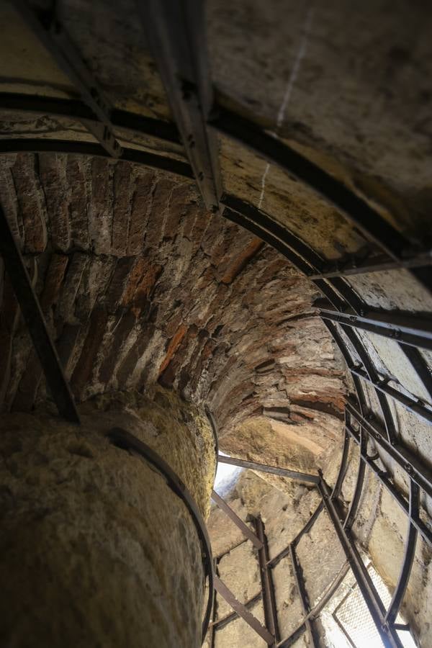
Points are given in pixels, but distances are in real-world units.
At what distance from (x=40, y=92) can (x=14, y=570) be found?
4.52ft

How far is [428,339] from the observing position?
53.3 inches

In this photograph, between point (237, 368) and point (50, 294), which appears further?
point (237, 368)

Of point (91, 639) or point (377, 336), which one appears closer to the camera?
point (91, 639)

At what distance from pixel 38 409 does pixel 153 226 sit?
109 cm

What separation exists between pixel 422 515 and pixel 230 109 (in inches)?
108

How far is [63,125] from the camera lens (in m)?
1.43

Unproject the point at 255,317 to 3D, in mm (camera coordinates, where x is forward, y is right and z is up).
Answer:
(3250, 324, 51)

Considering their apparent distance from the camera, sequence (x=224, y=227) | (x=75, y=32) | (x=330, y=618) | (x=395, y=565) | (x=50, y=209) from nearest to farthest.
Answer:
(x=75, y=32) → (x=50, y=209) → (x=224, y=227) → (x=395, y=565) → (x=330, y=618)

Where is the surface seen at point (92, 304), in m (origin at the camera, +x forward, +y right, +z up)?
(2.04, -0.64, 0.10)

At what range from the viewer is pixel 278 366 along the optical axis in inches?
153

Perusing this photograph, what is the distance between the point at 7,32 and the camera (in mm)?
1016

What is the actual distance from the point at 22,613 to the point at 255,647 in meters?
4.86

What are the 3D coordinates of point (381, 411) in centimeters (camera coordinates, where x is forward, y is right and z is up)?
(286, 120, -64)

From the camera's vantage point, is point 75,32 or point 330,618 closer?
point 75,32

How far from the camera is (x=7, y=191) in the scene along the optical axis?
5.11 feet

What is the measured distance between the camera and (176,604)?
1517mm

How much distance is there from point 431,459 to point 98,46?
2412mm

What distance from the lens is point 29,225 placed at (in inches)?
65.7

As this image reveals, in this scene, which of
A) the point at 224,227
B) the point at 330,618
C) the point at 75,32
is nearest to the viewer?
the point at 75,32

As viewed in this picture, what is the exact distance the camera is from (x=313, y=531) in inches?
183

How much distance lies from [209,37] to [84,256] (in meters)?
1.30

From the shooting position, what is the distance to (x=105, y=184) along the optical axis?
1845mm
